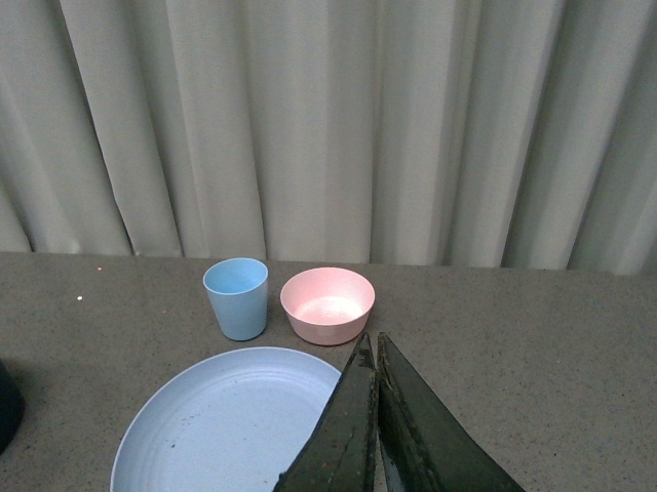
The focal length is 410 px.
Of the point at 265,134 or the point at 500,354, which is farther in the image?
the point at 265,134

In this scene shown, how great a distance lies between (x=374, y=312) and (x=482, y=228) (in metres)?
0.235

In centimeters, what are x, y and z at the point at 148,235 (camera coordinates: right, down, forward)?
(-29.6, -2.6, 66.7)

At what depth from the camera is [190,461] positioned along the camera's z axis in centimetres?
37.2

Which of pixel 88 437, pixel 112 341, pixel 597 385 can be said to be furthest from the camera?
pixel 112 341

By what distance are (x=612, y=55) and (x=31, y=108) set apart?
76.3 centimetres

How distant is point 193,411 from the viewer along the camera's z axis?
0.417 metres

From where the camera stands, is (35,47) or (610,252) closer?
(35,47)

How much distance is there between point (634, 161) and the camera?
575mm

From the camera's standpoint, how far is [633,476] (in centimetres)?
36.2

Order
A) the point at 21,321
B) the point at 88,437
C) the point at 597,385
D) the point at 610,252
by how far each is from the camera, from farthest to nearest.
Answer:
1. the point at 610,252
2. the point at 21,321
3. the point at 597,385
4. the point at 88,437

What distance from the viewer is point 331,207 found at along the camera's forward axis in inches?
24.48

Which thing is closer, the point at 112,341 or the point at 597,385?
the point at 597,385

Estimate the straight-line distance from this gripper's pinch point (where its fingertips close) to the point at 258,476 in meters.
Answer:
0.320

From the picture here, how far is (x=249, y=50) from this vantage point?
53.3 centimetres

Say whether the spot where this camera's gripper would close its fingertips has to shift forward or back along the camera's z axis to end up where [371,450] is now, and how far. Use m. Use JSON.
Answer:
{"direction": "back", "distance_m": 0.034}

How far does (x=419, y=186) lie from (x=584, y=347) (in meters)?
0.303

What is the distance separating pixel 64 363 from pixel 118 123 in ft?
1.040

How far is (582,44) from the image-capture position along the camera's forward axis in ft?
1.693

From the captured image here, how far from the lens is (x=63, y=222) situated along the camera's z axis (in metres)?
0.684

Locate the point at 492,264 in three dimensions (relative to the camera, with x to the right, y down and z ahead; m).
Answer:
(0.268, 0.023, 0.670)

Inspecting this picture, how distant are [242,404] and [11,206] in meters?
0.564

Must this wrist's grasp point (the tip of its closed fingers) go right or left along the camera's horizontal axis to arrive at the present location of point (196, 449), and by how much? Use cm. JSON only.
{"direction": "left", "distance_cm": 13.2}

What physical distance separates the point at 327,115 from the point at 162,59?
232mm

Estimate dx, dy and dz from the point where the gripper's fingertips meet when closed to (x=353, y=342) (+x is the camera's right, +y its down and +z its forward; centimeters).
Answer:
(2.3, 9.2, 41.0)

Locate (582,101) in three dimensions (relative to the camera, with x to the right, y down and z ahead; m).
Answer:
(0.338, -0.199, 0.540)

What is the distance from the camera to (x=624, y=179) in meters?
0.594
